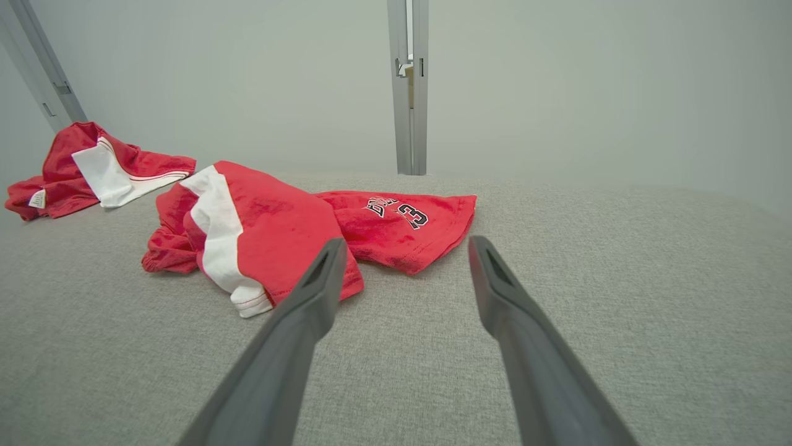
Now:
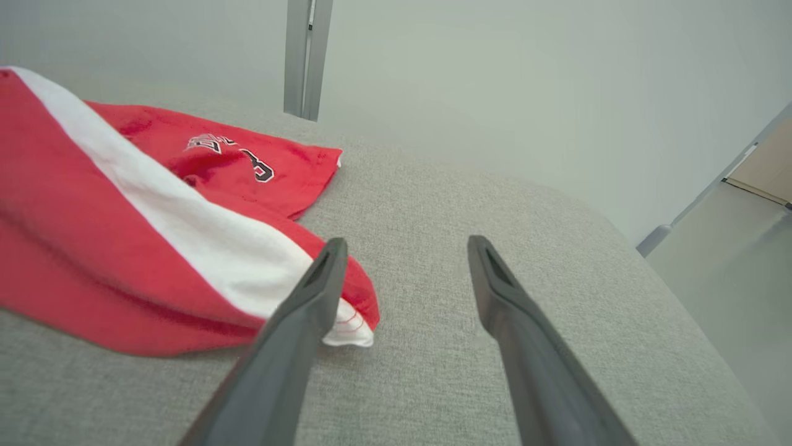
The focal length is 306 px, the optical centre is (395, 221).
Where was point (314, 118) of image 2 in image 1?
[423, 172]
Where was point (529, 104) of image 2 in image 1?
[635, 110]
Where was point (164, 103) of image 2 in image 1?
[333, 187]
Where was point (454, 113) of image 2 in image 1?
[554, 138]
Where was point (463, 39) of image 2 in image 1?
[550, 71]
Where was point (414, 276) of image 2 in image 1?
[571, 288]
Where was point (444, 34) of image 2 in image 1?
[530, 72]
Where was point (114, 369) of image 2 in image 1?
[377, 367]
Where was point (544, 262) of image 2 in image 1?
[699, 263]
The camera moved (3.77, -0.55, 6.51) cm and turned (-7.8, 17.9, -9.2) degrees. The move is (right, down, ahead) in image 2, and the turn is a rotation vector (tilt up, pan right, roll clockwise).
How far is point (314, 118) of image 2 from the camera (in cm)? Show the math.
Same point in image 1: (423, 172)
Lens distortion: small
Without the rotation = (423, 172) rotated by (7.8, -17.9, 9.2) degrees = (337, 124)
Shift in x = 337 - 314 = 23 px
Pixels from centre = 337 - 395 = -58 px
Depth = (focal length × move right - pixels from centre × move ahead) / shift = (306 × 3.77 - (-58) × 6.51) / 23 = (1153.62 - (-377.58)) / 23 = 1531.2 / 23 = 66.6 cm
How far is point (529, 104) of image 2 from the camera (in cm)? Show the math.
Same point in image 1: (635, 110)
Lens distortion: small
Without the rotation = (635, 110) rotated by (7.8, -17.9, 9.2) degrees = (530, 113)
Shift in y = 113 - 104 = 9 px, too small to triangulate
Depth ≈ 63.9 cm
